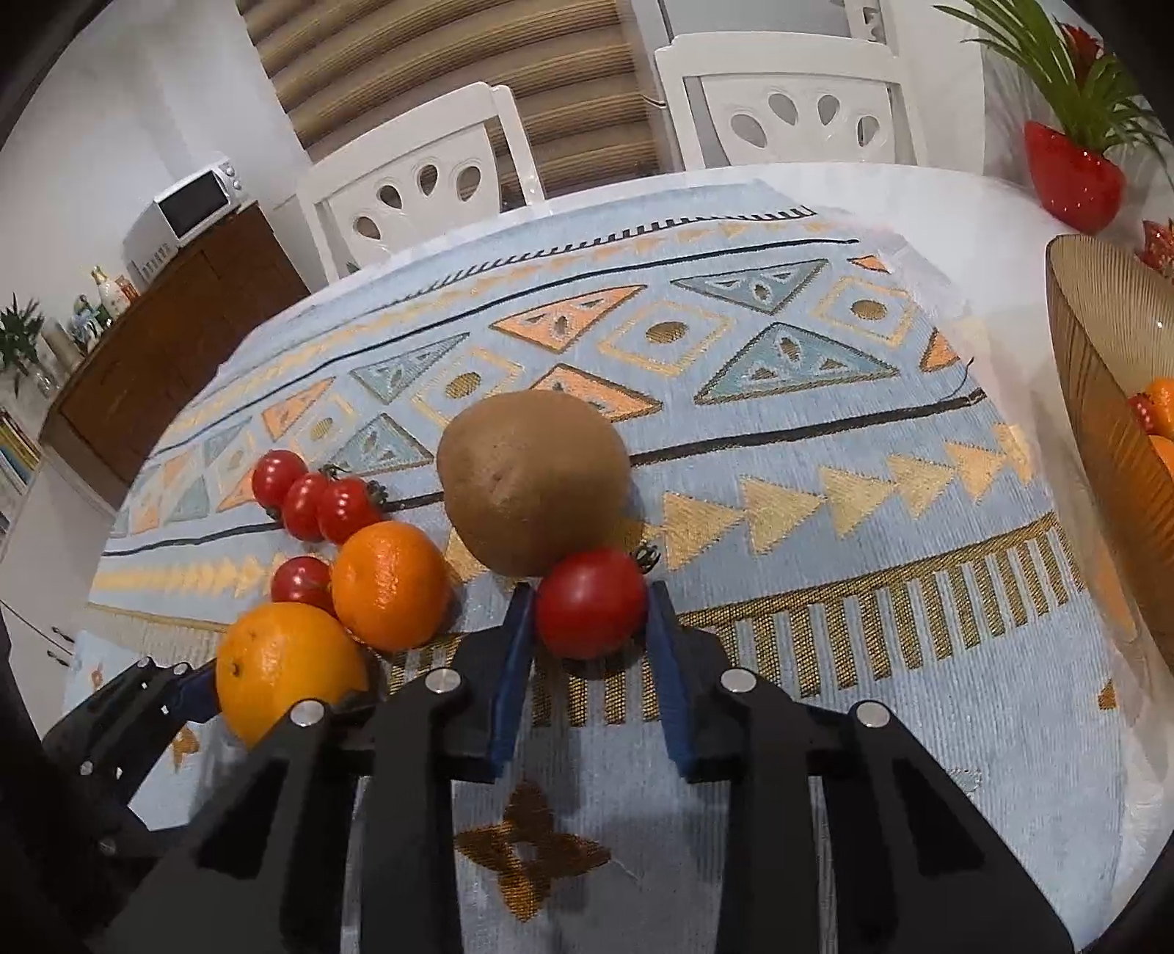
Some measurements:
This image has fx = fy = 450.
If a curtain were drawn across the photo starting from the left edge, would the mandarin at pixel (389,581) be hidden before the centre is?

yes

Which half of the photo could you skip when looking for the mandarin at pixel (389,581), left or right?

right

If one were laid flat on top of the other, which could end up completely hidden from above, the red cherry tomato at pixel (593,601) or the kiwi at pixel (536,472)?

the red cherry tomato

